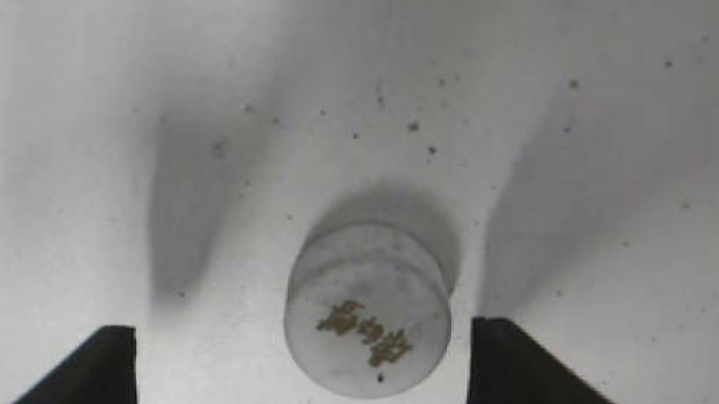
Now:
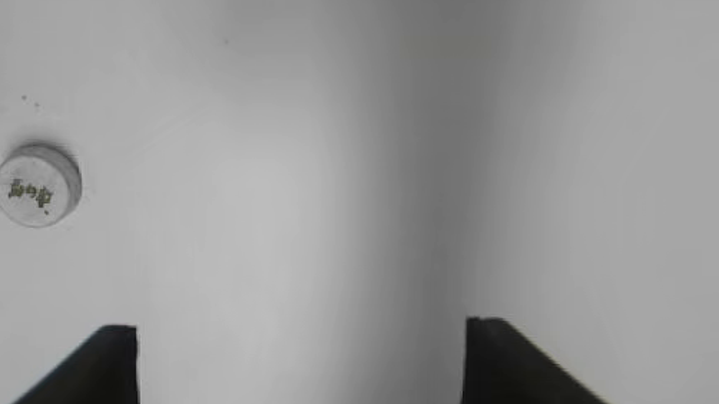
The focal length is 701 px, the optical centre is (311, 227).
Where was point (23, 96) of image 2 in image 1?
[408, 113]
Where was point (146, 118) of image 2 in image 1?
[654, 235]
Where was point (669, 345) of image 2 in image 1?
out of view
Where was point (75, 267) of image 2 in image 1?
out of view
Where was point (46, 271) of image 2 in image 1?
out of view
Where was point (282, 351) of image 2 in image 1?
out of view
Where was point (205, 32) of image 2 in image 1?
out of view
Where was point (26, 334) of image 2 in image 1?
out of view
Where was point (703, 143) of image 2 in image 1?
out of view
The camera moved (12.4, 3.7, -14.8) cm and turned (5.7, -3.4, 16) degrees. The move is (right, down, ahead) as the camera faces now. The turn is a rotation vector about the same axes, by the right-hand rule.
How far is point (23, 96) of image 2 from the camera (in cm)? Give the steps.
Match in image 1: (408, 113)
Lens distortion: small
With the camera's turn undone = (408, 113) rotated by (-5.7, 3.4, -16) degrees = (423, 154)
Parallax in x = 423 − 23 = 400 px
Pixels from centre = 423 − 311 = 112 px
Depth = (focal length × move right − pixels from centre × move ahead) ÷ parallax = (701 × 12.4 − 112 × (-14.8)) ÷ 400 = (8692.4 − (-1657.6)) ÷ 400 = 10350 ÷ 400 = 25.9 cm
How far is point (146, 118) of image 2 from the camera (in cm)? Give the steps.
Match in image 1: (654, 235)
Lens distortion: small
With the camera's turn undone = (654, 235) rotated by (-5.7, 3.4, -16) degrees = (705, 201)
Parallax in x = 705 − 146 = 559 px
Pixels from centre = 705 − 311 = 394 px
Depth = (focal length × move right − pixels from centre × move ahead) ÷ parallax = (701 × 12.4 − 394 × (-14.8)) ÷ 559 = (8692.4 − (-5831.2)) ÷ 559 = 14523.6 ÷ 559 = 26.0 cm
